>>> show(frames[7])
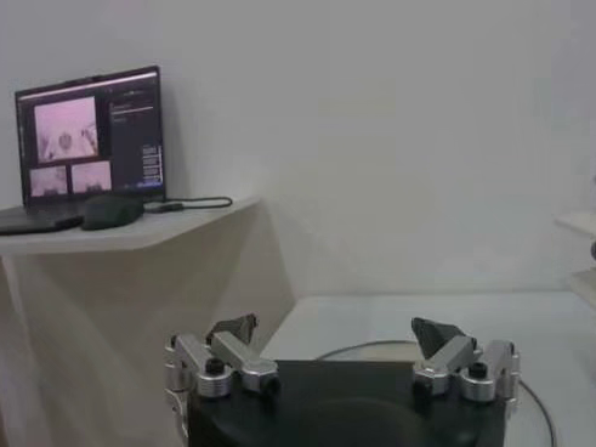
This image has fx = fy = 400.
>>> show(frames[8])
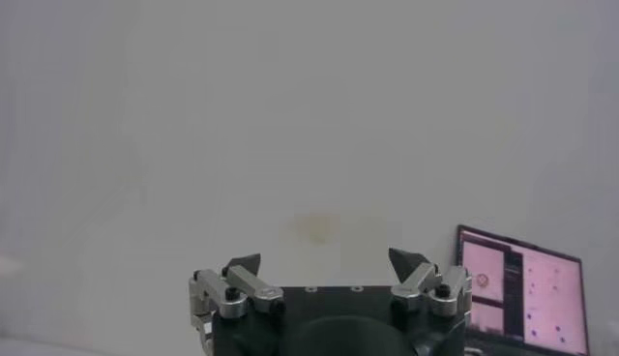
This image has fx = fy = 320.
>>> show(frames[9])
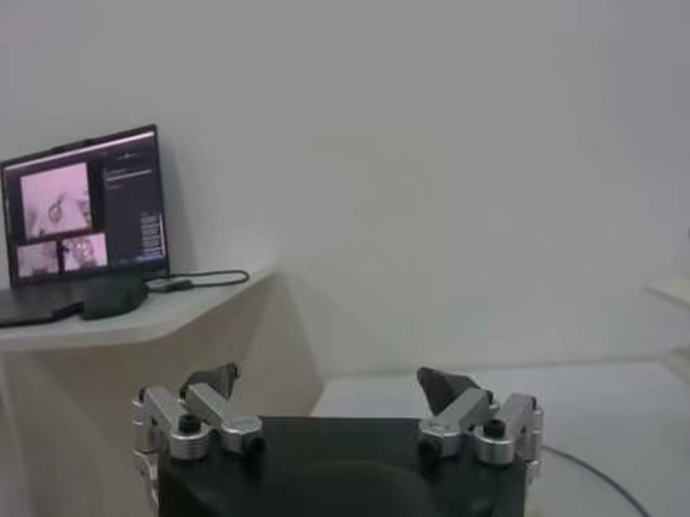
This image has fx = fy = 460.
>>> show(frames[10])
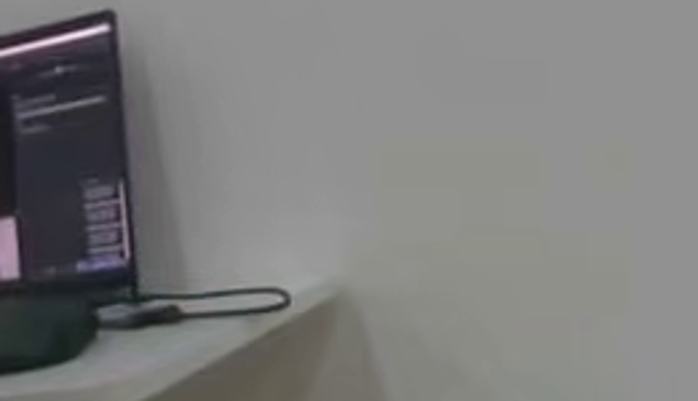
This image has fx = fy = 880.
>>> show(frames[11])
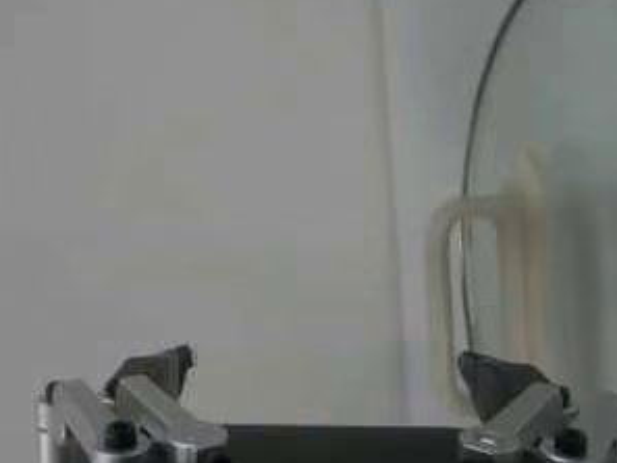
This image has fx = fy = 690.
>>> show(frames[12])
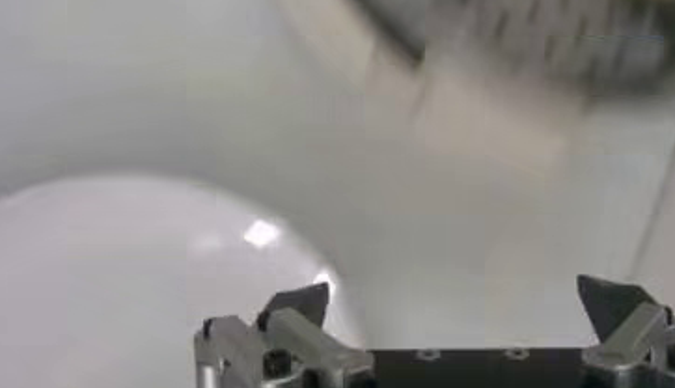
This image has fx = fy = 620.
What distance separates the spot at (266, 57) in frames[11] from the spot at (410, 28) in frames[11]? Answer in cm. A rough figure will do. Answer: approx. 15 cm
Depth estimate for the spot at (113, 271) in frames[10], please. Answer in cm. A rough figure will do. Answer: approx. 78 cm
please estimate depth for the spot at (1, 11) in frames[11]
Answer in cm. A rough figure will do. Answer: approx. 61 cm
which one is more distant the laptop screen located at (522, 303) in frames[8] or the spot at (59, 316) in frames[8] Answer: the laptop screen located at (522, 303) in frames[8]
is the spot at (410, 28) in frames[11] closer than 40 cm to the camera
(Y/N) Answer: N
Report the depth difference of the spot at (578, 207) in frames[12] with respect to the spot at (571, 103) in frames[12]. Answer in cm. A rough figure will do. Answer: approx. 25 cm
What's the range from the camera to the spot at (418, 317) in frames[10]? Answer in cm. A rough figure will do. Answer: approx. 74 cm
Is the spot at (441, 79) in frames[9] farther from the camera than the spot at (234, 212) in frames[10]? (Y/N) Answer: N
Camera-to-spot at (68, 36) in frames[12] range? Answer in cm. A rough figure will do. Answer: approx. 40 cm
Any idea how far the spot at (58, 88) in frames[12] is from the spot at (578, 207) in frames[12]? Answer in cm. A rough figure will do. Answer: approx. 41 cm
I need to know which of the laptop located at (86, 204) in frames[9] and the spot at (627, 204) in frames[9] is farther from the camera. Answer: the laptop located at (86, 204) in frames[9]
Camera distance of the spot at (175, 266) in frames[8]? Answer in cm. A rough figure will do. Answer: approx. 63 cm
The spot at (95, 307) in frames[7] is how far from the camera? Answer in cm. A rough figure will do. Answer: approx. 94 cm
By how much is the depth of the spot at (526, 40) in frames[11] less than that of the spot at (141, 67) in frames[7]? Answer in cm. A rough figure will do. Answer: 47 cm
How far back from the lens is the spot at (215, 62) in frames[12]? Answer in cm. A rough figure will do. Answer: approx. 43 cm
